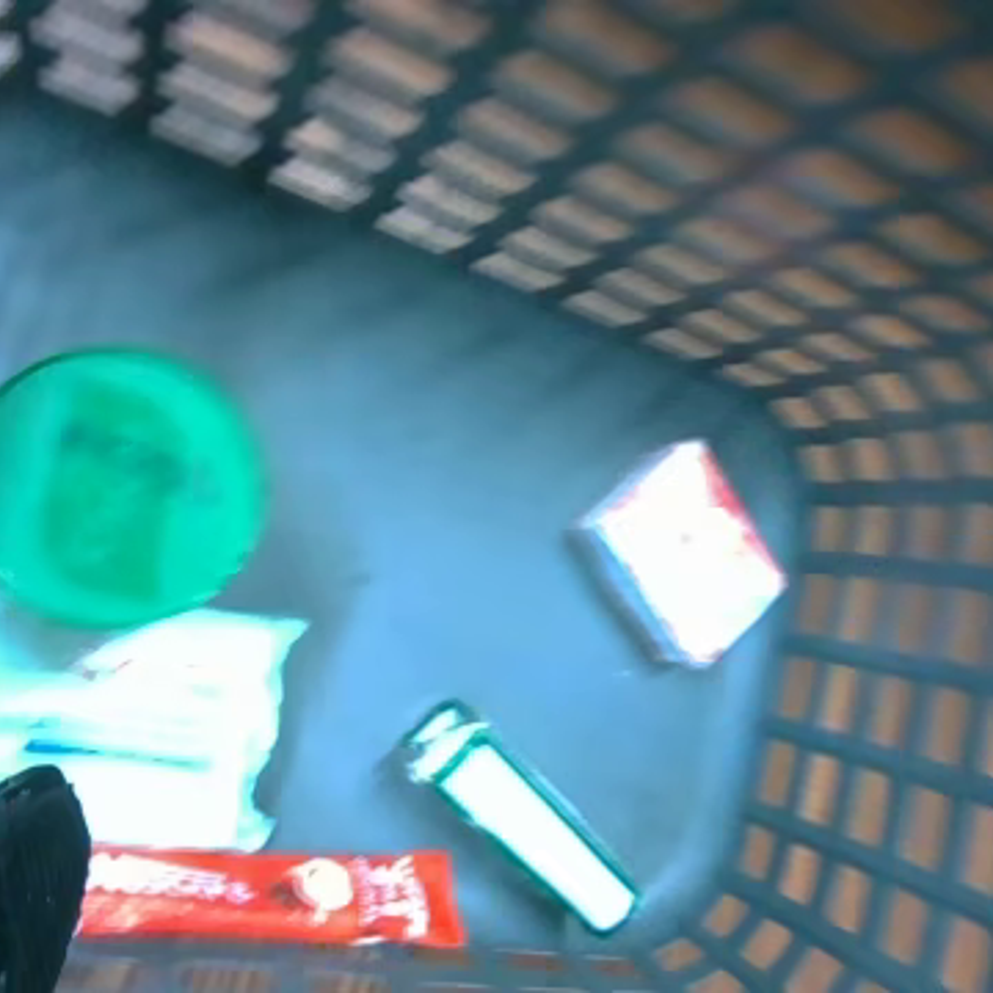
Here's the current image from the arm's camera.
(1) If the photo were rotated a quarter turn counterclockwise, would the small red-and-white packet at (164, 895) end up nearer the top or bottom?
Solution: bottom
(2) Which horizontal direction in the camera image points from the green packet at (464, 762) toward the small red-and-white packet at (164, 895): right or left?
Solution: left
